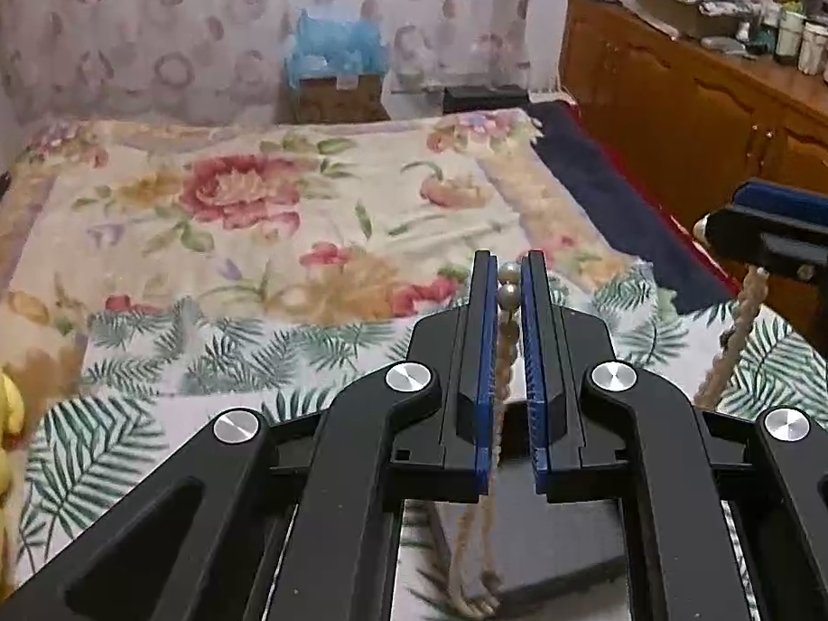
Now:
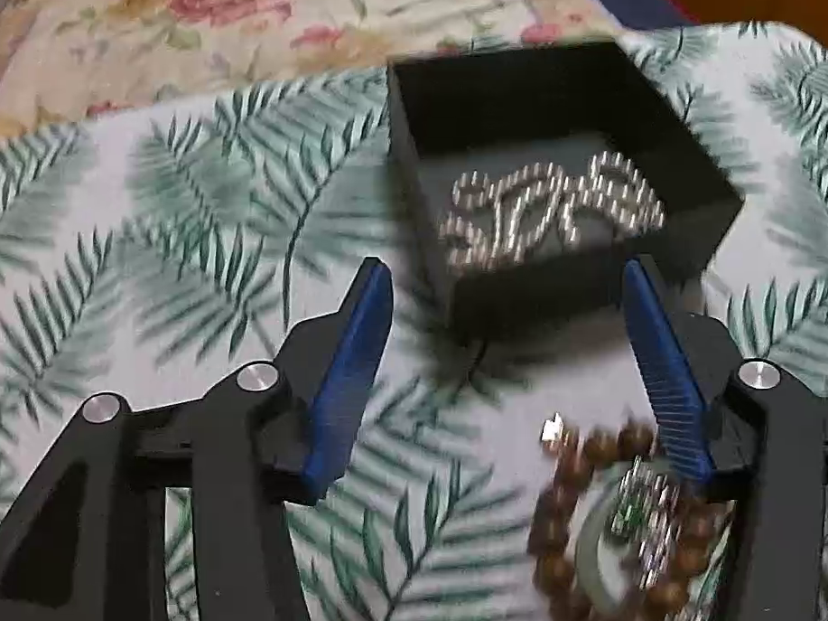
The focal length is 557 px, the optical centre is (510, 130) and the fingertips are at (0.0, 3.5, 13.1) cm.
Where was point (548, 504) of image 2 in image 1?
out of view
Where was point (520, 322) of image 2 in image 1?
[513, 601]
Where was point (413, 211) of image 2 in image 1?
[429, 525]
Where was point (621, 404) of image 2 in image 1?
out of view
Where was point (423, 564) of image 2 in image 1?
out of view
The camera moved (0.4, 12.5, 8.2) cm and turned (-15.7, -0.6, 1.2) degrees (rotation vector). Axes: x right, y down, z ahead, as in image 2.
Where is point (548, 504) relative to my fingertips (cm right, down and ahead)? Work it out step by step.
In image 1: out of view, so can't triangulate
Depth by eye ≈ 16.2 cm
Right of the camera ≈ 1.4 cm
Down from the camera ≈ 13.0 cm
Offset = (right, down, depth) - fingertips = (1.4, 13.0, 16.2) - (0.0, 3.5, 13.1) = (1.4, 9.5, 3.1) cm
Between the fingers? no
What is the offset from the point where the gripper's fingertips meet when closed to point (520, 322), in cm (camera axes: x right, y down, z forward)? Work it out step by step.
In image 1: (513, 601)
Lens distortion: too large to triangulate
Depth by eye ≈ 21.9 cm
Right of the camera ≈ 0.4 cm
Down from the camera ≈ 7.9 cm
Offset = (right, down, depth) - fingertips = (0.4, 7.9, 21.9) - (0.0, 3.5, 13.1) = (0.4, 4.4, 8.8) cm
Between the fingers? no
